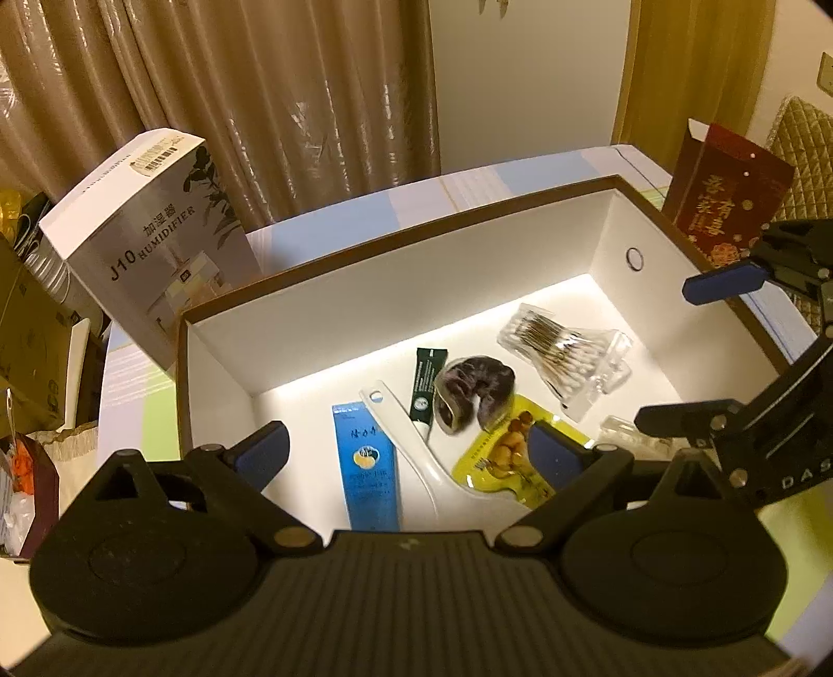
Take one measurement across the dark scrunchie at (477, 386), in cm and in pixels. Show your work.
True size ≈ 5.6 cm
Edge pixels: (433, 395), (513, 395)
Size in pixels = 513 - 433 = 80 px
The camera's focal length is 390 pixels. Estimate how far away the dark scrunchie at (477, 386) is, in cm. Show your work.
Distance from the camera = focal length × true size / size in pixels = 390 × 5.6 / 80 = 27.3 cm
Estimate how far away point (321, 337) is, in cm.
28.3
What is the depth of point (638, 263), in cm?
27.9
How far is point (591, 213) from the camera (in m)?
0.283
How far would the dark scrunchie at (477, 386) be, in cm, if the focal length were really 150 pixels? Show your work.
Distance from the camera = focal length × true size / size in pixels = 150 × 5.6 / 80 = 10.5 cm
